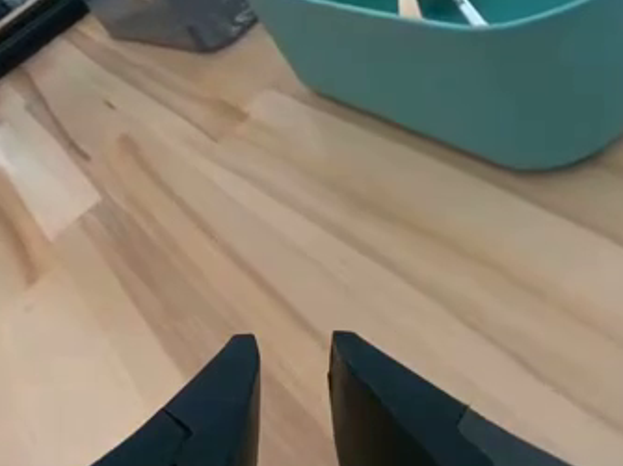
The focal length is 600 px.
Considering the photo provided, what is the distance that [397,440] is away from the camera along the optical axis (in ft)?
0.245

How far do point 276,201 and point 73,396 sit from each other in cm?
13.0

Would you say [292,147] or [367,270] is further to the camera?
[292,147]

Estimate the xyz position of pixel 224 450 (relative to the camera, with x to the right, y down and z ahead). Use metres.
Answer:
(-0.009, 0.023, 0.063)

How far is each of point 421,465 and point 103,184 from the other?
13.10 inches

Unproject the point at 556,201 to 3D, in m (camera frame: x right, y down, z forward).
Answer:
(0.091, -0.012, 0.238)

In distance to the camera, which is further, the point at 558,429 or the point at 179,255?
the point at 179,255

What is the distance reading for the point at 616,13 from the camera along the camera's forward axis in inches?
7.46

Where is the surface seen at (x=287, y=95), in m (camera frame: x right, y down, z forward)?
(-0.015, -0.080, 0.355)

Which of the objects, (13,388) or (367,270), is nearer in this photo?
(367,270)

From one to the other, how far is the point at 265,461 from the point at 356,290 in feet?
0.246

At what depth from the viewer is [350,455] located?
95mm

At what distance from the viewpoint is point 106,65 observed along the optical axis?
1.589ft

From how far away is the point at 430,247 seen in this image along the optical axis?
0.244 m

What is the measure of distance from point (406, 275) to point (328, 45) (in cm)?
11.1

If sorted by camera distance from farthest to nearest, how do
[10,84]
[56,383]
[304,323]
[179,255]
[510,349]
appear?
1. [10,84]
2. [179,255]
3. [56,383]
4. [304,323]
5. [510,349]

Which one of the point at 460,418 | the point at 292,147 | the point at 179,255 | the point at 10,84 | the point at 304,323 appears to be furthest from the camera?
the point at 10,84

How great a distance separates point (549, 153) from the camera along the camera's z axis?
0.235 metres

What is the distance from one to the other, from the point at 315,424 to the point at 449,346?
0.053 m

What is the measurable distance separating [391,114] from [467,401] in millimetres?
143

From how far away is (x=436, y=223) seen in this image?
251 mm

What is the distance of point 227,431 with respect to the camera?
67mm

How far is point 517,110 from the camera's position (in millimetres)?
220
